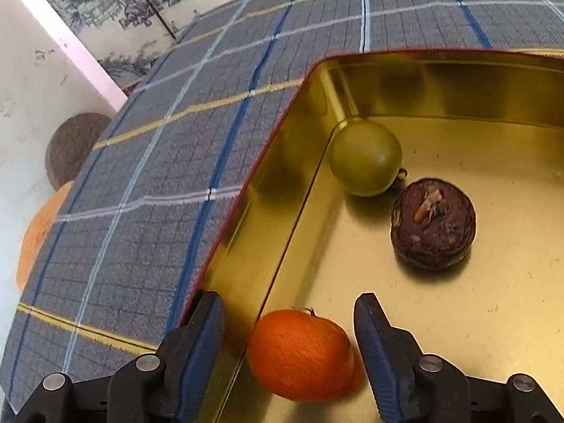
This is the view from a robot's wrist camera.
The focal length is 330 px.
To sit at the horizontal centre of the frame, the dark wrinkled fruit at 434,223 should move left.
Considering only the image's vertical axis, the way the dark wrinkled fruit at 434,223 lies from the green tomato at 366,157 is down.
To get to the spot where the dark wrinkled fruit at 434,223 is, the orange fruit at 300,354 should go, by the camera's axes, 0.05 meters to the right, 0.05 meters up and 0.01 meters forward.
